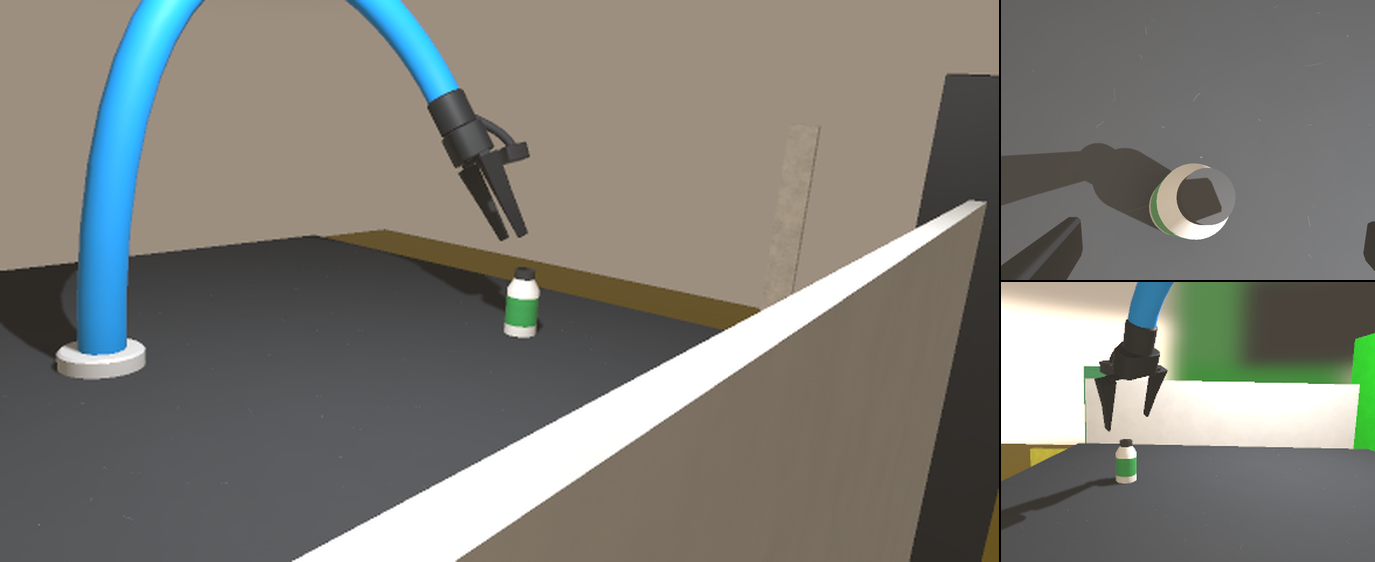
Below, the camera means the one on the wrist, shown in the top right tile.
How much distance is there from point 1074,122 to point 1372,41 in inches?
13.71

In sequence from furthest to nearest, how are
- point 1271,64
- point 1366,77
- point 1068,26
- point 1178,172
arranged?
1. point 1366,77
2. point 1271,64
3. point 1068,26
4. point 1178,172

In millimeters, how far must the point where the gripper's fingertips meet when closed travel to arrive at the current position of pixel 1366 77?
312

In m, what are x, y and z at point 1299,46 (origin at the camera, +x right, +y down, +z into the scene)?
(0.123, -0.104, 0.319)

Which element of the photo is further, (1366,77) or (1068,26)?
(1366,77)

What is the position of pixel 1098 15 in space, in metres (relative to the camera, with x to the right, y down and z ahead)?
(-0.086, -0.120, 0.276)

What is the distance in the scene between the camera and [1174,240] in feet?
0.767

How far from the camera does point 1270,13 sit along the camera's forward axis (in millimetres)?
323

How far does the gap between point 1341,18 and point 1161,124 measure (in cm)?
26.1

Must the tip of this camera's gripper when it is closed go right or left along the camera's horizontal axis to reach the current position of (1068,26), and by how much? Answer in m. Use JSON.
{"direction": "left", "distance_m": 0.122}

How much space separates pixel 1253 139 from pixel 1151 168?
0.101 metres

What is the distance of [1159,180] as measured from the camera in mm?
244

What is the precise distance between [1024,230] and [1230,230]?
6.31 inches

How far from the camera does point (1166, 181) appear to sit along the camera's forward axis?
0.176 meters

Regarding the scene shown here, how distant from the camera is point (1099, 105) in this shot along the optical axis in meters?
0.252

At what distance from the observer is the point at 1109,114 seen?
25.1 cm

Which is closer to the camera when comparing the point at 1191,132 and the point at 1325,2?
the point at 1191,132

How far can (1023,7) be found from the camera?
10.32 inches

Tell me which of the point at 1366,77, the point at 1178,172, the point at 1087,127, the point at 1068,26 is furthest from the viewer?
the point at 1366,77

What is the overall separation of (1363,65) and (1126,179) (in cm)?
29.3

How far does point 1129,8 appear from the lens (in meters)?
0.285

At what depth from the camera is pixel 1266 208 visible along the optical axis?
258mm

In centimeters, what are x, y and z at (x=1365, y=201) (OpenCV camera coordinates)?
(17.4, 6.0, 28.2)

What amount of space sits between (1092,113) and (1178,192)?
12.9 cm

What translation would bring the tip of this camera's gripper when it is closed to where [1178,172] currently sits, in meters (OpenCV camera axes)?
(-0.018, -0.015, 0.073)
